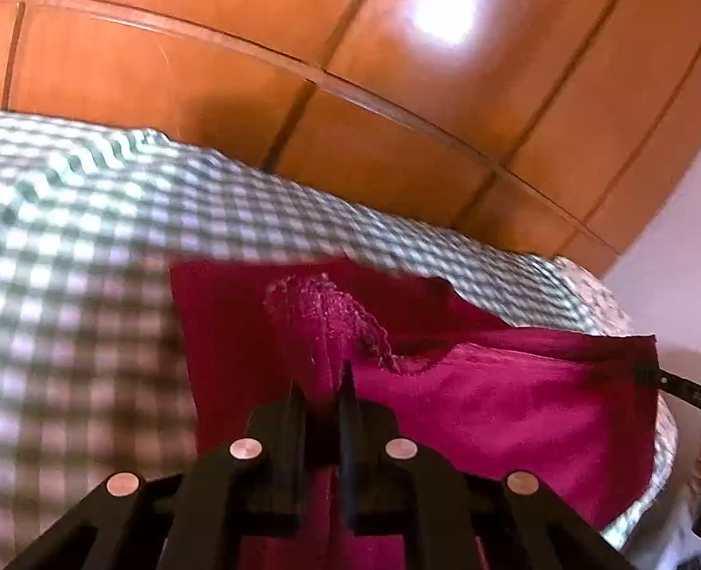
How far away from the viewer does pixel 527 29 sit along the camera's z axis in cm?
46.6

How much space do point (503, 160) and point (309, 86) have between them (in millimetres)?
383

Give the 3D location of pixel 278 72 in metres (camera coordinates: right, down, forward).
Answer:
(-0.082, -0.257, 0.423)

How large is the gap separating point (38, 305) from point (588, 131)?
890 millimetres

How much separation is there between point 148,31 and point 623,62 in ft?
2.675

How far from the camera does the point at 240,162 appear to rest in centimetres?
45.3

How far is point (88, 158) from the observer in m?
0.289

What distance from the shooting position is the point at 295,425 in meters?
0.087

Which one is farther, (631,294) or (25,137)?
(631,294)

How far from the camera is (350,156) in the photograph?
547 mm

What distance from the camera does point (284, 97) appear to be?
450mm

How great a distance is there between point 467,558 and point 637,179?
3.760ft

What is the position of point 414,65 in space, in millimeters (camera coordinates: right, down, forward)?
(91, -293, 471)

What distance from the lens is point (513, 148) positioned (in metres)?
0.635

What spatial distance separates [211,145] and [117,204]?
214mm

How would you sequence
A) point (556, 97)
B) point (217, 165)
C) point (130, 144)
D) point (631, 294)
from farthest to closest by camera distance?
point (631, 294), point (556, 97), point (217, 165), point (130, 144)

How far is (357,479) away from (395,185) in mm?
579

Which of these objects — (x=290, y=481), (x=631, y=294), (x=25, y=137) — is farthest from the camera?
(x=631, y=294)

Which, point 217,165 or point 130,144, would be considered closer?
point 130,144

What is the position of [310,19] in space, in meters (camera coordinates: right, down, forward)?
(-0.040, -0.310, 0.386)

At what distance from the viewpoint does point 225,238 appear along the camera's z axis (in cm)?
32.6

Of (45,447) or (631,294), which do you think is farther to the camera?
(631,294)

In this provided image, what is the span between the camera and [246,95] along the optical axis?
0.430 metres
